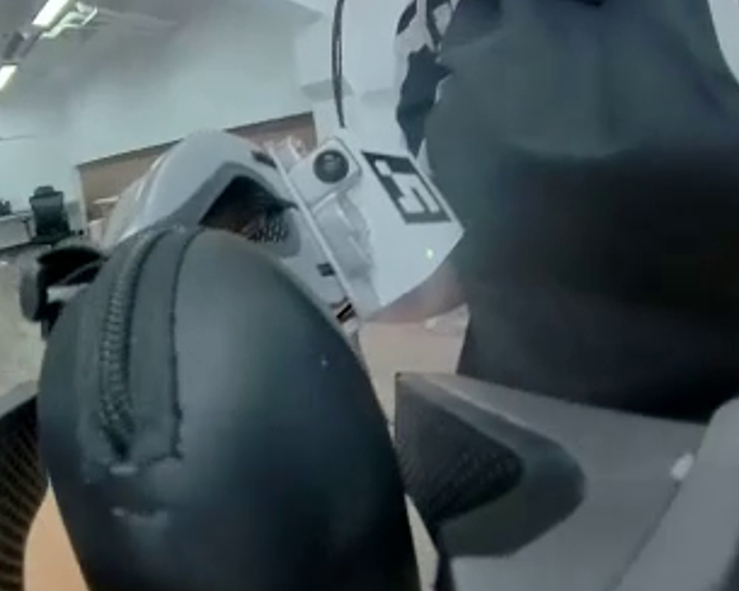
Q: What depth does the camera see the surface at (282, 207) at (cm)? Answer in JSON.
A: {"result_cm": 16.1}
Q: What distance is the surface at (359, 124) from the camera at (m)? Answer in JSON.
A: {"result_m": 2.604}
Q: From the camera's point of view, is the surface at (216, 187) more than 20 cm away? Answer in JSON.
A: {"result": false}
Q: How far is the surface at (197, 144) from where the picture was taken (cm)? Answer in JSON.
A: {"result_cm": 12.1}
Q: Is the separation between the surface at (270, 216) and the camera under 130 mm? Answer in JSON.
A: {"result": false}
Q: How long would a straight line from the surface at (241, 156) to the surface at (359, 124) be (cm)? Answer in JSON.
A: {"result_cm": 274.6}
